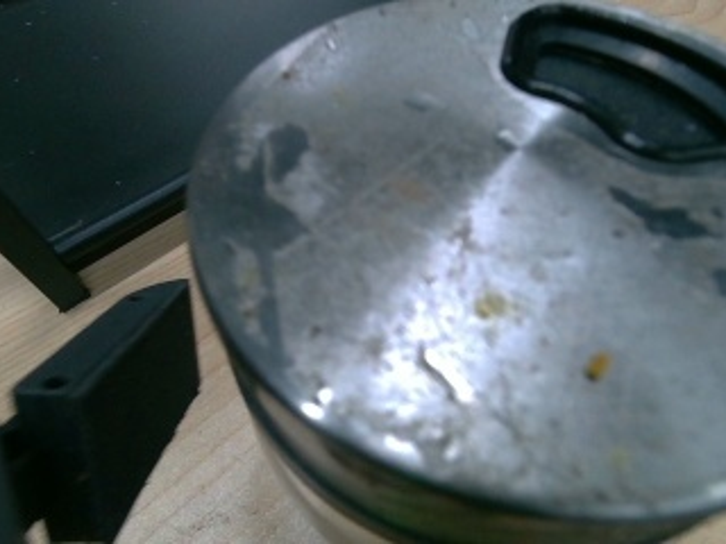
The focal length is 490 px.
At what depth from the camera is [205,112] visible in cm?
19.6

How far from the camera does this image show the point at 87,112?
0.20m

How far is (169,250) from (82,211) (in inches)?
1.36

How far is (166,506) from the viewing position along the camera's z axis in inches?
4.58

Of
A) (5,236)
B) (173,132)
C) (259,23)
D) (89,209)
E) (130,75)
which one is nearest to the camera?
(5,236)

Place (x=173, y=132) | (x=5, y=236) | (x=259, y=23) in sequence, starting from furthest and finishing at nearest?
1. (x=259, y=23)
2. (x=173, y=132)
3. (x=5, y=236)

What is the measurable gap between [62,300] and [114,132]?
0.249 ft

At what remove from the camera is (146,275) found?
0.15 m

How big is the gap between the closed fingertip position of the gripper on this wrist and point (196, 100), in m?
0.14

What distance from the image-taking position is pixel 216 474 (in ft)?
0.40

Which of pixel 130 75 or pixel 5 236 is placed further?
pixel 130 75

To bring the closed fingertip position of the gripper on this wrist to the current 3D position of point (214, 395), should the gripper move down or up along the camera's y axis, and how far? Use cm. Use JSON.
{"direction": "down", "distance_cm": 2.6}

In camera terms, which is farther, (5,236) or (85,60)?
(85,60)

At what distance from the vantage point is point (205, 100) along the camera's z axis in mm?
199

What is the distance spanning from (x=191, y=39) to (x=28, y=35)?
8.1 cm

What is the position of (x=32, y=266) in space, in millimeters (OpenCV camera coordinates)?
(-94, -2, 137)

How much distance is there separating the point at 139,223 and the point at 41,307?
0.129 feet

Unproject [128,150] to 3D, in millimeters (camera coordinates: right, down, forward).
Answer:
(-88, -46, 183)

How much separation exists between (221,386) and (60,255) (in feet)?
0.23

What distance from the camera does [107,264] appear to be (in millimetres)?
158

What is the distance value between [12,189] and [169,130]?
0.191ft

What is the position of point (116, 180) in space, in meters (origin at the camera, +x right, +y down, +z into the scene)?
(-0.088, -0.033, 0.174)

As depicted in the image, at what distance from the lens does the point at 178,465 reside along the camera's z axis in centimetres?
12.2

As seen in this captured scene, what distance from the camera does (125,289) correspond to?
5.99 inches

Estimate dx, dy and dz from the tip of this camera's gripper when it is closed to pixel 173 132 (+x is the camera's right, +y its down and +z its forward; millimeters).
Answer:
(-81, -62, 75)

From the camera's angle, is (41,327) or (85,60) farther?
(85,60)
